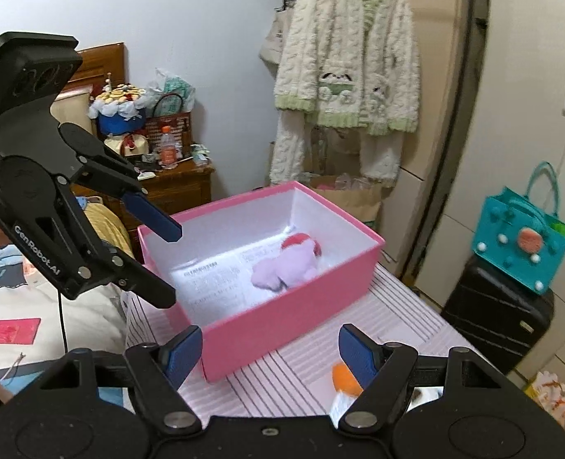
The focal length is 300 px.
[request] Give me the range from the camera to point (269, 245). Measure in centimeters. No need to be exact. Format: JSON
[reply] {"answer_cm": 55}
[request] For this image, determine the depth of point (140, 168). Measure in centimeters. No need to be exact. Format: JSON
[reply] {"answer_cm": 109}
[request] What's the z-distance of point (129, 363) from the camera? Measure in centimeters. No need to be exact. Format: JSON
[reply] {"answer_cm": 8}
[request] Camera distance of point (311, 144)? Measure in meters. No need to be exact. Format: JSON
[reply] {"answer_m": 1.62}
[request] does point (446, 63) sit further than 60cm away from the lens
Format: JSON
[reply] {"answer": true}
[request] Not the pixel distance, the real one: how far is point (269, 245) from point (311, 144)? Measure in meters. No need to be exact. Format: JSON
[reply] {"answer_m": 1.20}
